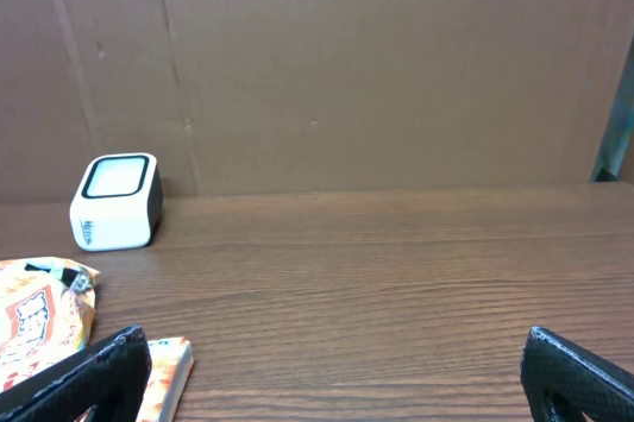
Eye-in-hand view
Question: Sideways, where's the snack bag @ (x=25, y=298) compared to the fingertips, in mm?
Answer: left 266

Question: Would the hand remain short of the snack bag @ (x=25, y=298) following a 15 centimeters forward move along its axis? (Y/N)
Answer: Y

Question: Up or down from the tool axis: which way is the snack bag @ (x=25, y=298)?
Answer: down

